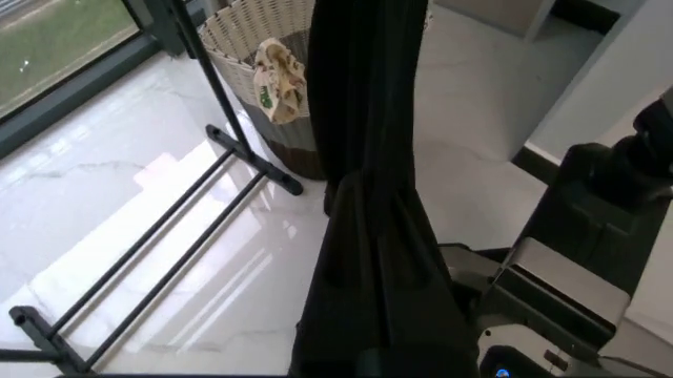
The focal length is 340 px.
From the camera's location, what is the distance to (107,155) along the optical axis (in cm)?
111.9

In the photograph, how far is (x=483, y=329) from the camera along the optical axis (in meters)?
0.46

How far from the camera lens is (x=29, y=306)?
0.90m

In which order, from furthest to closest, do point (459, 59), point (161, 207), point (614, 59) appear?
1. point (459, 59)
2. point (161, 207)
3. point (614, 59)

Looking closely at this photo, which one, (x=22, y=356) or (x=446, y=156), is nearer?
(x=22, y=356)

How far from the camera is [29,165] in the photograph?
1.10 m

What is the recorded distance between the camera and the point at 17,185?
3.527 ft

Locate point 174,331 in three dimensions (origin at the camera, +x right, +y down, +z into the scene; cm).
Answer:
(-40.2, 35.5, 86.4)

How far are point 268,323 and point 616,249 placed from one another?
0.73m

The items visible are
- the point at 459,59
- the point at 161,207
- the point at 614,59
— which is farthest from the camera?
the point at 459,59

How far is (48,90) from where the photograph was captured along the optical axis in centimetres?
119.6

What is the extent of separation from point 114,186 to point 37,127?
0.40 metres

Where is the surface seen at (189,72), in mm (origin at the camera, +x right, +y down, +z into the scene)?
(-538, -446, 1284)

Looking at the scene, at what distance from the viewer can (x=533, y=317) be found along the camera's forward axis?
45.3 centimetres

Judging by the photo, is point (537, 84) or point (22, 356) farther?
point (537, 84)

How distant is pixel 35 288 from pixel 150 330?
1.183ft

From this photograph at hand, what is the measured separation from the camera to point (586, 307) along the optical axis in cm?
43.3

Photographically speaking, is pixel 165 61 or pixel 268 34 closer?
pixel 268 34

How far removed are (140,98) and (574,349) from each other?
1.38 metres

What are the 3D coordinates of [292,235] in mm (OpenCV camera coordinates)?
(-115, 128, 983)

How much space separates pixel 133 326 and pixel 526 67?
157.7cm

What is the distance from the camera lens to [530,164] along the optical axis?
3.561 feet

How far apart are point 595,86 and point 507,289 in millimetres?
630
